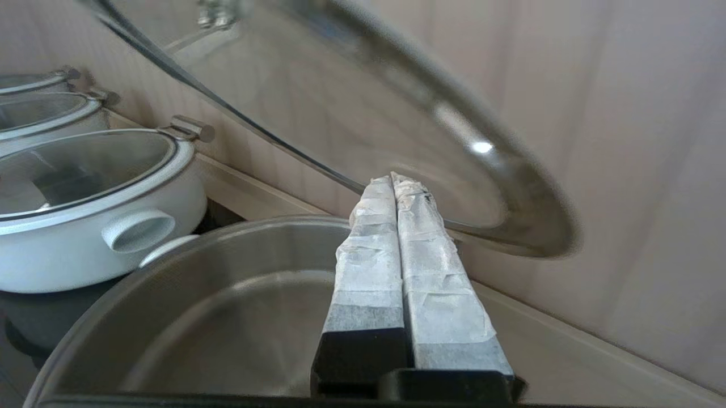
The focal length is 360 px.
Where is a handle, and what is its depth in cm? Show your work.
Location: (139, 228)
Opposite edges: (133, 211), (145, 249)
Size in the image = sqrt((145 - 133)**2 + (249 - 211)**2) = 40 px
True size ~ 5.1 cm
Depth = focal length * true size / size in the image = 360 * 5.1 / 40 = 45.9 cm
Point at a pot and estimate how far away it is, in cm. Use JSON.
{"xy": [205, 326], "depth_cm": 36.3}
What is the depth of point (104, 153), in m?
0.613
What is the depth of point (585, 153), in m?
0.295
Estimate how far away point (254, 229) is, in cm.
38.2
